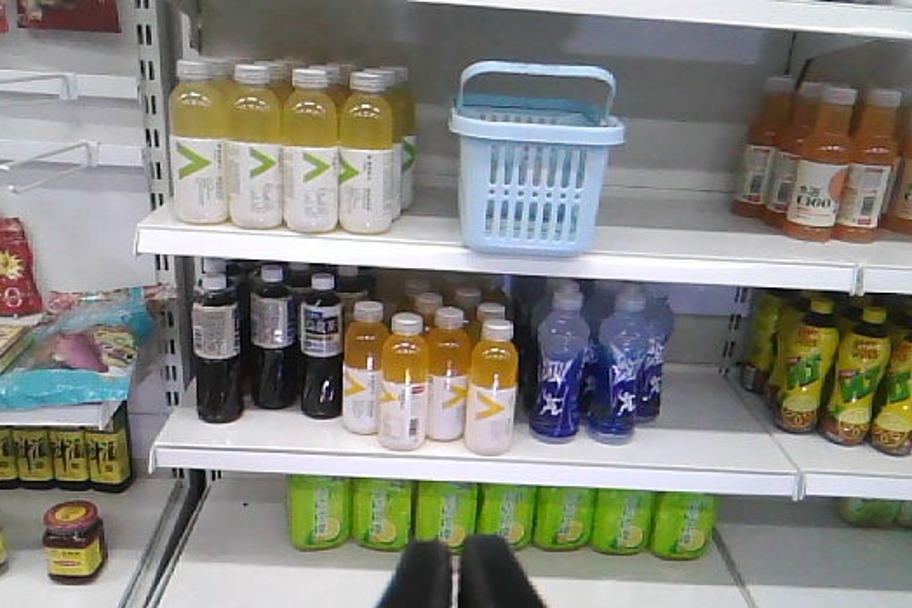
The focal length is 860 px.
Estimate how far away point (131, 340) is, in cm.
123.0
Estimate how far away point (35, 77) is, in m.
1.24
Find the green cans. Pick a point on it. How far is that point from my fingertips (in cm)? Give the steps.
Where the fingertips would meet: pixel (456, 600), depth ~ 12.0 cm
Green cans: pixel (503, 520), depth ~ 138.6 cm
Forward = object depth - fingertip depth = 138.6 - 12.0 = 126.6 cm
Right of the fingertips ~ 7.9 cm
Down from the fingertips ~ 18.6 cm
Total distance = sqrt(forward**2 + right**2 + down**2) = sqrt(126.6**2 + 7.9**2 + 18.6**2) = 128.2 cm
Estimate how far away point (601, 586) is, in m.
1.35
